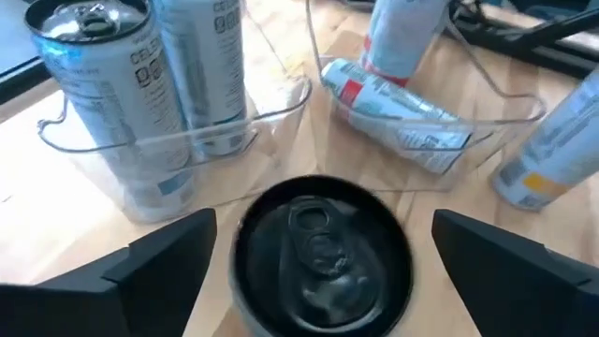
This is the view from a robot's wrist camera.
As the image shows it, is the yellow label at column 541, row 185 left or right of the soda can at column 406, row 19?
Right.

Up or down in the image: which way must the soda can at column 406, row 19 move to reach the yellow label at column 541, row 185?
Down.

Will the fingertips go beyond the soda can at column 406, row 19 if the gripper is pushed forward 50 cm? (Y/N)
Y.

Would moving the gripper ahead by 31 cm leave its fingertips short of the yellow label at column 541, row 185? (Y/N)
N.

